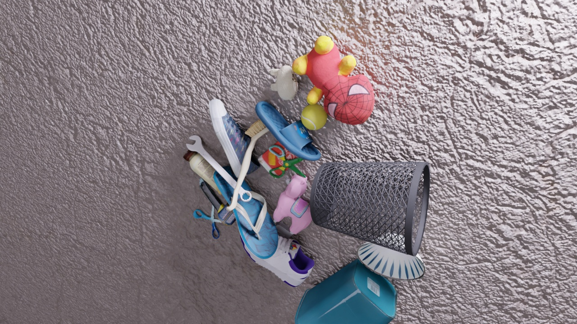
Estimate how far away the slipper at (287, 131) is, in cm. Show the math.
Edges: (258, 102), (319, 158)
Real span across the view ~ 21.1 cm
Span in pixels = sqrt((319 - 258)**2 + (158 - 102)**2) = 83 px
Focal length ~ 410 px
Distance = focal length * real span / span in pixels = 410 * 21.1 / 83 = 104.2 cm
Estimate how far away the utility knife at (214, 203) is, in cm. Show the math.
Edges: (201, 179), (228, 224)
Real span across the view ~ 16.4 cm
Span in pixels = sqrt((228 - 201)**2 + (224 - 179)**2) = 52 px
Distance = focal length * real span / span in pixels = 410 * 16.4 / 52 = 129.3 cm
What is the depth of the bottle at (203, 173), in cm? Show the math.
Edges: (183, 157), (220, 191)
Real span across the view ~ 14.8 cm
Span in pixels = sqrt((220 - 183)**2 + (191 - 157)**2) = 50 px
Distance = focal length * real span / span in pixels = 410 * 14.8 / 50 = 121.4 cm
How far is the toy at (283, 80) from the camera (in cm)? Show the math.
Edges: (284, 65), (284, 100)
Real span across the view ~ 8.7 cm
Span in pixels = 100 - 65 = 35 px
Distance = focal length * real span / span in pixels = 410 * 8.7 / 35 = 101.9 cm
